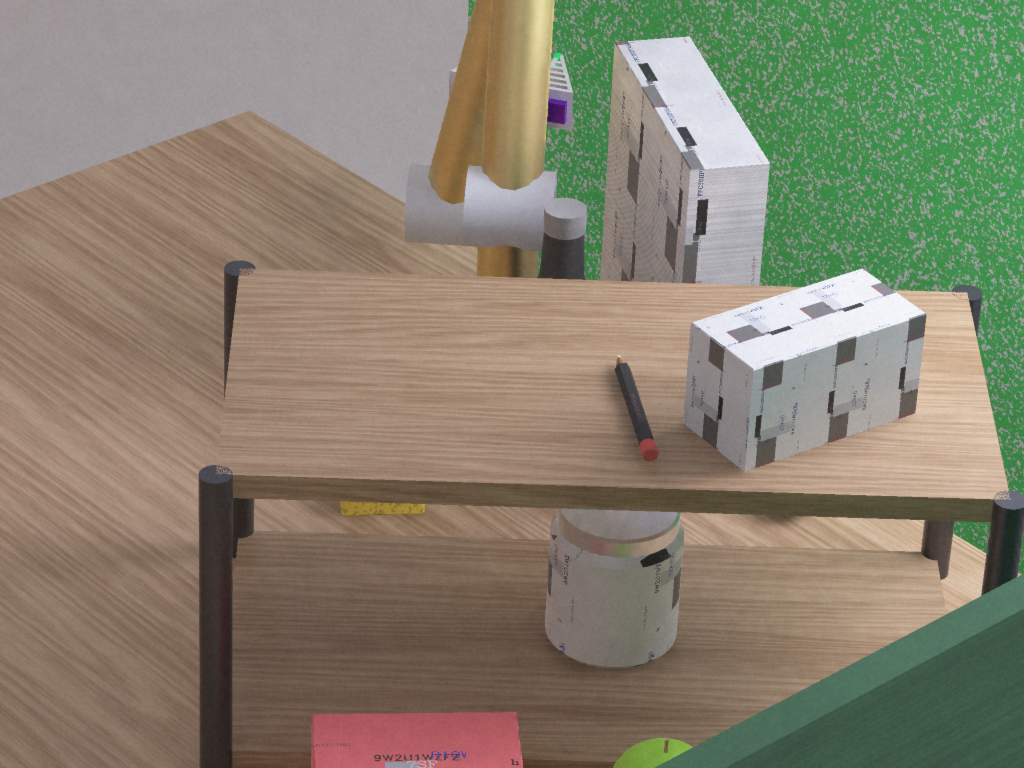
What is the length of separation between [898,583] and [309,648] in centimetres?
42.0

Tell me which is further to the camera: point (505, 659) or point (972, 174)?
point (972, 174)

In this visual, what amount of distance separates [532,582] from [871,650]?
241 millimetres

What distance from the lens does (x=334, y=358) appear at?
244.2 centimetres

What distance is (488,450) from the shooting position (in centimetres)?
235.6

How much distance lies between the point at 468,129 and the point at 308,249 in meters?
0.31

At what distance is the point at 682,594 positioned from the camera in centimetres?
260.3

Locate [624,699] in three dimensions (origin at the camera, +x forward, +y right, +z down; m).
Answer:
(2.497, 0.075, 0.210)

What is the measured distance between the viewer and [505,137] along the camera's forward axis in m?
2.69

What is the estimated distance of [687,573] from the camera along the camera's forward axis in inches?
103.36

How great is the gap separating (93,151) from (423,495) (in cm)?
262.6

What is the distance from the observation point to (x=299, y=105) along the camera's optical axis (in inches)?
197.42

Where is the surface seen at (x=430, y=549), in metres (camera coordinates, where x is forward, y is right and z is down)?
(2.638, -0.057, 0.116)

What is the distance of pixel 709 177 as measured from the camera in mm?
2577

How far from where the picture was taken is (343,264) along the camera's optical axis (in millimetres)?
3007

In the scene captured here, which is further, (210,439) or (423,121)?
(423,121)

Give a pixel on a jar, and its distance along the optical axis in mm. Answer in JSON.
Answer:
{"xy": [614, 585], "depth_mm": 2482}
